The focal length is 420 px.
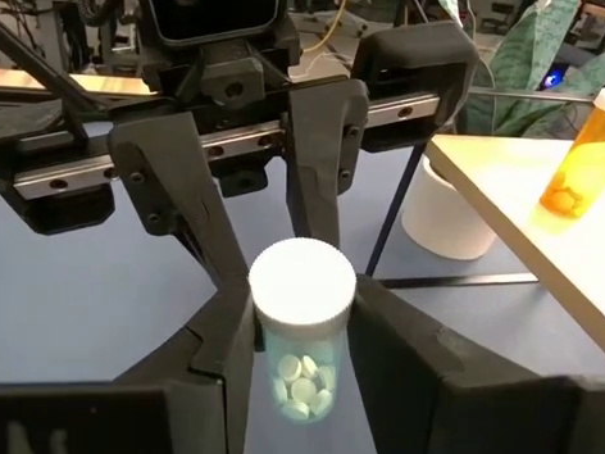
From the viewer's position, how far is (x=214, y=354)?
0.210 feet

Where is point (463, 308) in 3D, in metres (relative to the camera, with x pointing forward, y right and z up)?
(0.378, 0.141, -0.072)

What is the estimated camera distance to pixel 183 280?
0.342 meters

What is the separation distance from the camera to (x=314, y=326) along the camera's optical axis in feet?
0.300

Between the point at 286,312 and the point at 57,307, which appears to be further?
the point at 57,307

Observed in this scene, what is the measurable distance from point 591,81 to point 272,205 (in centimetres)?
29.2

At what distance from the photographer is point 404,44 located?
6.05 inches

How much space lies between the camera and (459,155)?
271 mm

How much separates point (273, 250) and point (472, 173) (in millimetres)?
189

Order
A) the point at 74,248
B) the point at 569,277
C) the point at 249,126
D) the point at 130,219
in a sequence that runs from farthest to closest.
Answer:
the point at 130,219
the point at 74,248
the point at 569,277
the point at 249,126

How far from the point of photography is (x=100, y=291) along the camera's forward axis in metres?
0.315

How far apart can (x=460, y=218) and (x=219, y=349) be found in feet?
1.209

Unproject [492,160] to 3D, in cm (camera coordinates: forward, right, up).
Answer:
(27.3, 12.0, 4.2)

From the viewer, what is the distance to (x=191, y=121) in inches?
5.16

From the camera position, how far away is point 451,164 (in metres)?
0.264

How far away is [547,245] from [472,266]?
0.227 metres

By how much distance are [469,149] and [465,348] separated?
236 mm

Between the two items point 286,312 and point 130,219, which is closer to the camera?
point 286,312

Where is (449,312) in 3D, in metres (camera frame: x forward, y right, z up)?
(0.371, 0.126, -0.074)

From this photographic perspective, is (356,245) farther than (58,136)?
Yes

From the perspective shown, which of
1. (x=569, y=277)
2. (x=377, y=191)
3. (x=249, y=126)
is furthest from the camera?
(x=377, y=191)

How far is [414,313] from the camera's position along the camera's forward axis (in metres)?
0.083

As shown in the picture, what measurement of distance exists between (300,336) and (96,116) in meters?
0.527
